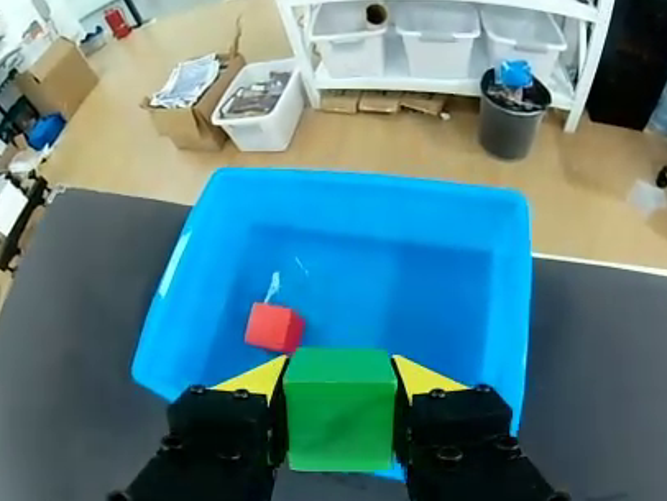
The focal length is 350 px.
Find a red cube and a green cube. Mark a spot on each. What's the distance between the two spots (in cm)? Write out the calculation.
Red cube: at (273, 327), depth ~ 22.0 cm
Green cube: at (339, 393), depth ~ 9.2 cm
Gap across the image ~ 5.2 cm
Depth gap = 22.0 - 9.2 = 12.8 cm
Distance = sqrt(gap across the image**2 + depth gap**2) = sqrt(5.2**2 + 12.8**2) = 13.8 cm
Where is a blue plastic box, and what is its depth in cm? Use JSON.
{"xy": [404, 266], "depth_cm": 25.6}
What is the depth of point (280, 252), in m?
0.279
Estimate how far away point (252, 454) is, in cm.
6.5
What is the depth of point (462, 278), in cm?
24.4
